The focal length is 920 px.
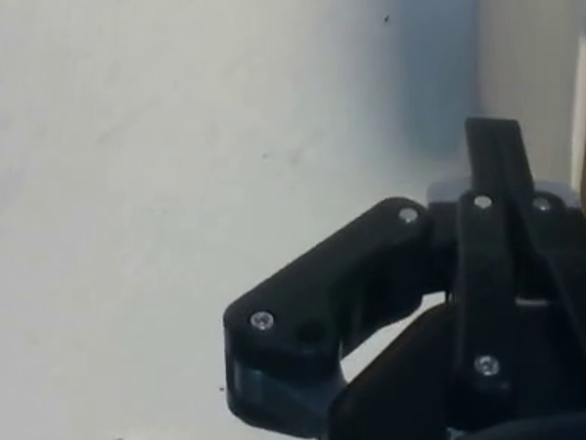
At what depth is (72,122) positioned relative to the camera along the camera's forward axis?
474mm

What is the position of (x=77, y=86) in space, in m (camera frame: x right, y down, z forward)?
(-0.103, -0.063, 0.465)

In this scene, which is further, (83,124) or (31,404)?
(31,404)

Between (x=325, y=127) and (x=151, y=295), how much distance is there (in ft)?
0.46

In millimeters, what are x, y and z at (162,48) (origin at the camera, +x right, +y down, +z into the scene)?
(-62, -83, 467)

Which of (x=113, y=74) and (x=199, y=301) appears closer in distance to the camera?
(x=113, y=74)

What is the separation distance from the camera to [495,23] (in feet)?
1.58

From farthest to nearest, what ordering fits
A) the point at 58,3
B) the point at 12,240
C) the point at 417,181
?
1. the point at 417,181
2. the point at 12,240
3. the point at 58,3

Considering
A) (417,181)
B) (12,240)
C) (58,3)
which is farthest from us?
(417,181)

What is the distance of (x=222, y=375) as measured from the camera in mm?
588

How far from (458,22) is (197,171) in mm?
161

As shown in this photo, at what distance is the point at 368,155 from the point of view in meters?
0.53

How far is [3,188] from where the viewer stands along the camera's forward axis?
1.580ft

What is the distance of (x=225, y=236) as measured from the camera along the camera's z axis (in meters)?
0.53

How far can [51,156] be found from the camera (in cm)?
48.0

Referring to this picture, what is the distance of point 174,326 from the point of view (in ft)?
1.83

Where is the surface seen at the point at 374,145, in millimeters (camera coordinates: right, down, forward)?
(46, -42, 530)

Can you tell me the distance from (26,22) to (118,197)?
0.10 meters

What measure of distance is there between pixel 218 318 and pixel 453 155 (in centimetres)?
17.2

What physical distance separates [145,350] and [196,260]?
68 mm

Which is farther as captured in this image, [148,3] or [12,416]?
[12,416]

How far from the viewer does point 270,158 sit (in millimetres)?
515

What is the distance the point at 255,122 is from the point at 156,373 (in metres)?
0.17
